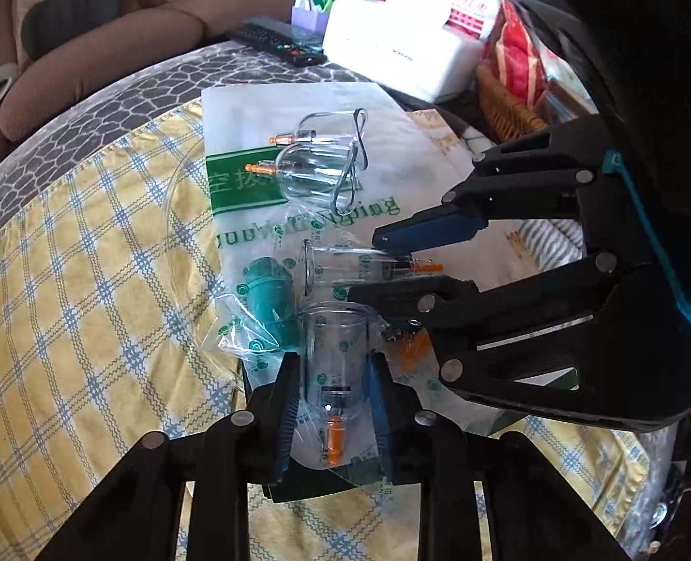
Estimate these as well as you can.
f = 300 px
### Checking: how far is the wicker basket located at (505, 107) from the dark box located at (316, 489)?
Looks like 311 mm.

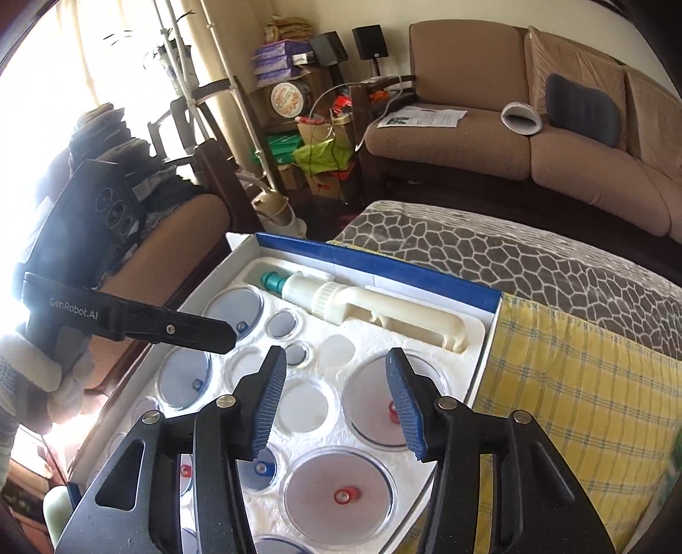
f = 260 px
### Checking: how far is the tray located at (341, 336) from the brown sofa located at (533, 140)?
Looks like 939 mm.

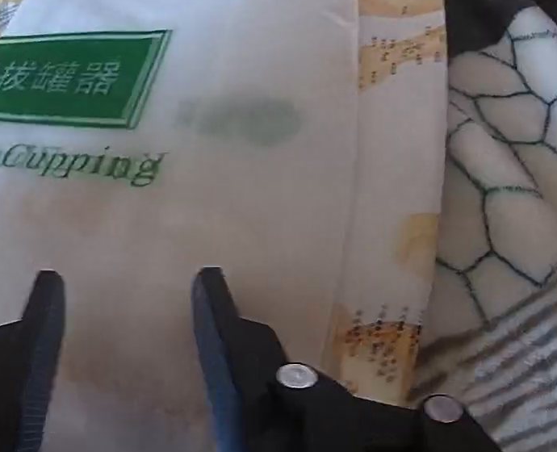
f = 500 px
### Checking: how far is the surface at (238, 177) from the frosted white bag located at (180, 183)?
Looks like 18 mm.

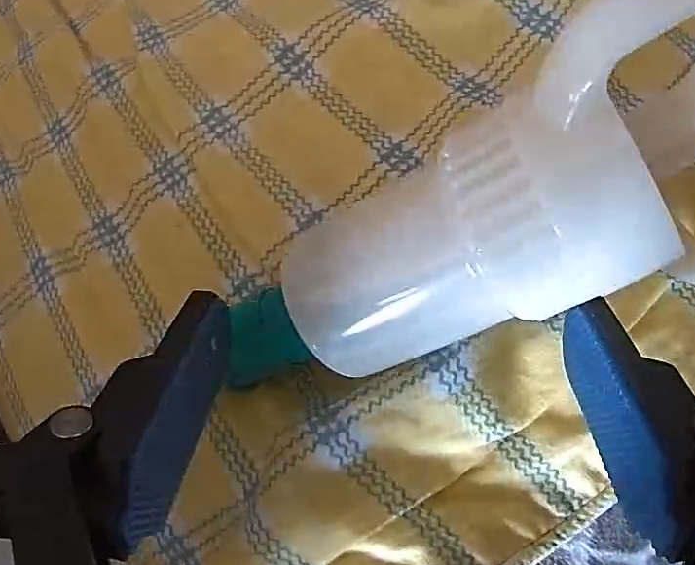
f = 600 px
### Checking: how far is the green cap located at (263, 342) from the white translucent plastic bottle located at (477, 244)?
Looks like 58 mm.

